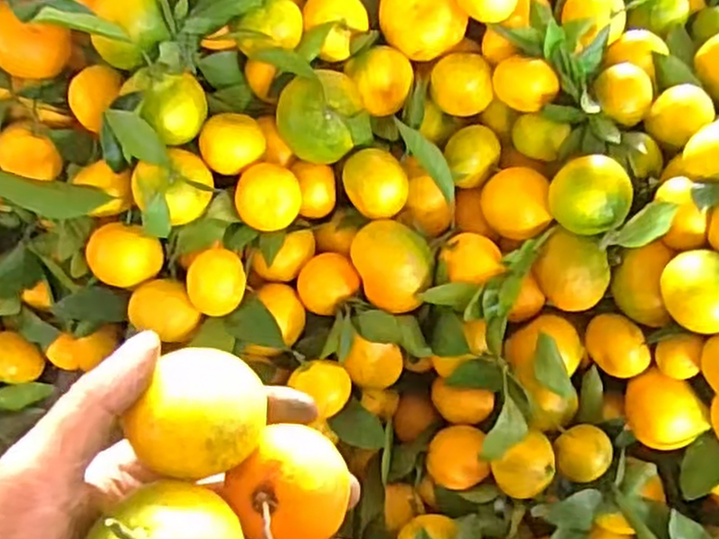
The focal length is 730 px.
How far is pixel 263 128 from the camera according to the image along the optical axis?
2.069ft

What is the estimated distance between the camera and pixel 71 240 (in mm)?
639

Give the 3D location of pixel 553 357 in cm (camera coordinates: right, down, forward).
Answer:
(15.7, 7.1, 58.4)

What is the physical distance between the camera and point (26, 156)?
616mm

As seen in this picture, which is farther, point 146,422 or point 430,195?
point 430,195

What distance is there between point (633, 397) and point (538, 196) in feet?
0.643

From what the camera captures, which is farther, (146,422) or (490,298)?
(490,298)

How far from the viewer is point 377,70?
0.622 m

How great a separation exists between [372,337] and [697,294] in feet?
0.835

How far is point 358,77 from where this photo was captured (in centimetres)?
62.2

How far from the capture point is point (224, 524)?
0.837 ft

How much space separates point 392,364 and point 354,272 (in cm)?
8.5

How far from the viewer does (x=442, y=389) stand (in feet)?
2.100

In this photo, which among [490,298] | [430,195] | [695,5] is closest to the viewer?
[490,298]

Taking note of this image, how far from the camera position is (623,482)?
2.054 ft

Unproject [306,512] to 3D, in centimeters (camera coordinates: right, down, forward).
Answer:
(-2.0, 9.1, 27.0)

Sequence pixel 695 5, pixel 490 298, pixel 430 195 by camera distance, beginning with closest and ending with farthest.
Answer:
pixel 490 298, pixel 430 195, pixel 695 5

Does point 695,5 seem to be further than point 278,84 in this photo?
Yes

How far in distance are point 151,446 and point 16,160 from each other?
45.0cm

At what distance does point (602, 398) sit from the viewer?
65.8 centimetres

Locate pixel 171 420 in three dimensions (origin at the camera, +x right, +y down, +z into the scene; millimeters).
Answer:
(-65, 53, 253)

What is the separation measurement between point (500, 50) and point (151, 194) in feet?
1.024

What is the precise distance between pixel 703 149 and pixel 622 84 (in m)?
0.093
